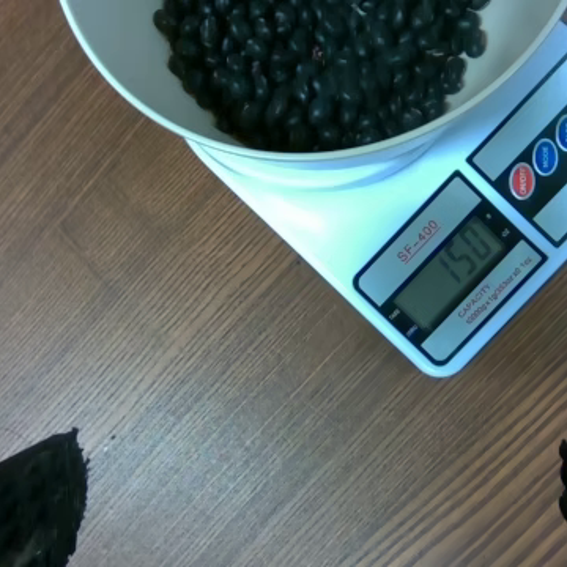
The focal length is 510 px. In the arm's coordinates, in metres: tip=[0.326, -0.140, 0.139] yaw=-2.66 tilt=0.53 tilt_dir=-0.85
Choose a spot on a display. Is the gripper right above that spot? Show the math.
Display: pixel (454, 270)
Going straight down, the gripper lands at: (376, 375)
Error right in the picture ≈ 0.034 m
Error up in the picture ≈ 0.049 m
Picture right, in the arm's axes = (cos(yaw), sin(yaw)) = (cos(-2.66), sin(-2.66)) = (-0.886, -0.463)
Picture up, in the arm's axes = (-sin(yaw), cos(yaw)) = (0.463, -0.886)
Move = error right × picture right + error up × picture up = 0.034 × (-0.886, -0.463) + 0.049 × (0.463, -0.886) = (-0.007, -0.059) m
Target = tip + move = (0.326, -0.140) + (-0.007, -0.059) = (0.319, -0.199) m
Length of the move = √((-0.007)² + (-0.059)²) = 0.059 m
Lined up (within 0.02 m)? 0.059 ≥ 0.02, so no
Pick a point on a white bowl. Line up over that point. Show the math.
White bowl: pixel (125, 46)
Going straight down, the gripper lands at: (376, 375)
Error right in the picture ≈ -0.084 m
Error up in the picture ≈ 0.120 m
Picture right, in the arm's axes = (cos(yaw), sin(yaw)) = (cos(-2.66), sin(-2.66)) = (-0.886, -0.463)
Picture up, in the arm's axes = (-sin(yaw), cos(yaw)) = (0.463, -0.886)
Move = error right × picture right + error up × picture up = -0.084 × (-0.886, -0.463) + 0.120 × (0.463, -0.886) = (0.130, -0.067) m
Target = tip + move = (0.326, -0.140) + (0.130, -0.067) = (0.456, -0.207) m
Length of the move = √(0.130² + (-0.067)²) = 0.146 m
Already lined up (within 0.02 m)? 0.146 ≥ 0.02, so no
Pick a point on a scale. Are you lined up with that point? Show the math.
Scale: pixel (437, 243)
Going straight down, the gripper lands at: (376, 375)
Error right in the picture ≈ 0.027 m
Error up in the picture ≈ 0.060 m
Picture right, in the arm's axes = (cos(yaw), sin(yaw)) = (cos(-2.66), sin(-2.66)) = (-0.886, -0.463)
Picture up, in the arm's axes = (-sin(yaw), cos(yaw)) = (0.463, -0.886)
Move = error right × picture right + error up × picture up = 0.027 × (-0.886, -0.463) + 0.060 × (0.463, -0.886) = (0.004, -0.066) m
Target = tip + move = (0.326, -0.140) + (0.004, -0.066) = (0.330, -0.206) m
Length of the move = √(0.004² + (-0.066)²) = 0.066 m
Lined up (within 0.02 m)? 0.066 ≥ 0.02, so no
